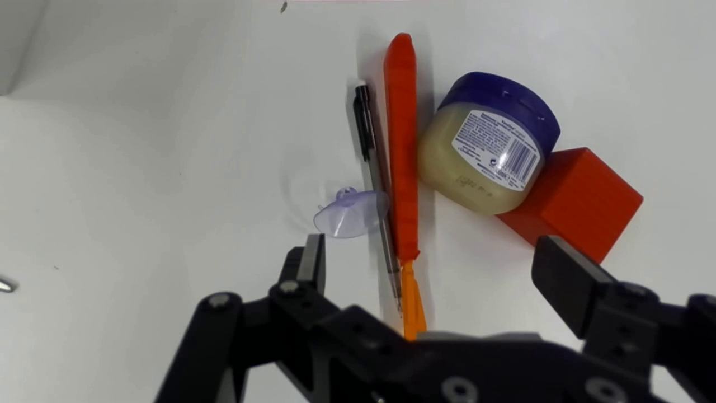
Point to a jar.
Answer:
(486,150)

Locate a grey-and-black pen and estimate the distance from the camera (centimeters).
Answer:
[376, 173], 24.4 centimeters

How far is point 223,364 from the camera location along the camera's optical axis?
0.084m

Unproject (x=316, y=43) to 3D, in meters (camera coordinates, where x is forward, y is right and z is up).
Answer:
(0.241, -0.022, 0.099)

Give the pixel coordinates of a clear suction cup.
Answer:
[349,215]

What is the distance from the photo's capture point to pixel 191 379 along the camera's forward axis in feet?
0.259

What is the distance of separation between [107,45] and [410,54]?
17.9 cm

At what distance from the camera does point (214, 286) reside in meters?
0.235

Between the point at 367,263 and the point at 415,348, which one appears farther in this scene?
the point at 367,263

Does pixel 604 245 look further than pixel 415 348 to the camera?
Yes

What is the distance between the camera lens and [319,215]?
0.243 metres

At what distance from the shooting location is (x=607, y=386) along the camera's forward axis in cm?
7.1

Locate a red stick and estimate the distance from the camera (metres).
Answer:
(404, 150), 0.235 metres

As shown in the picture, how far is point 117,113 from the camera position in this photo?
224mm

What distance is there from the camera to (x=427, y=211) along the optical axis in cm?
25.5

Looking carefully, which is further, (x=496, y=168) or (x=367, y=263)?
(x=367, y=263)

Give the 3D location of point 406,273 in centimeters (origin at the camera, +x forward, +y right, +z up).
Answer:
(24.3, 3.4, -4.6)

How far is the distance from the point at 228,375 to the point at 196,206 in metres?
0.166

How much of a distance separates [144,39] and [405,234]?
0.639 ft

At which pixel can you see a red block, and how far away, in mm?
[587,204], 217 mm

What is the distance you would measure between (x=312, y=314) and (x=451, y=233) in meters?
0.175

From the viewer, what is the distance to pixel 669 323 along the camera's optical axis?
103mm
